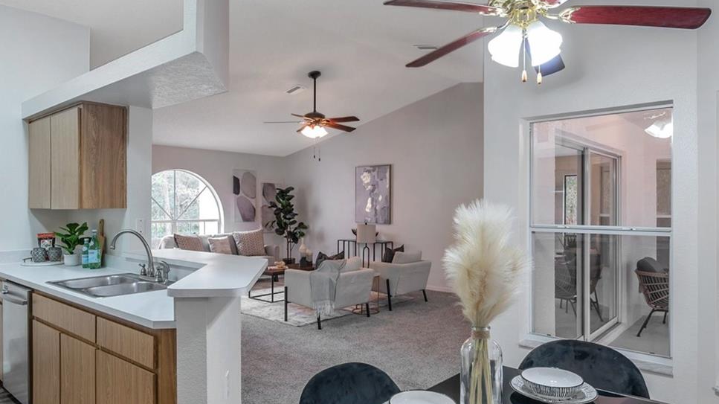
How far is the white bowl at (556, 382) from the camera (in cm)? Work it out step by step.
Edges: (520, 374), (583, 385)
True span ≈ 21.2 cm
Apparent span = √((583 − 520)² + (385 − 374)²) = 64 px
Focal length ≈ 490 px
Distance = focal length × true span ÷ apparent span = 490 × 21.2 ÷ 64 = 162.3 cm
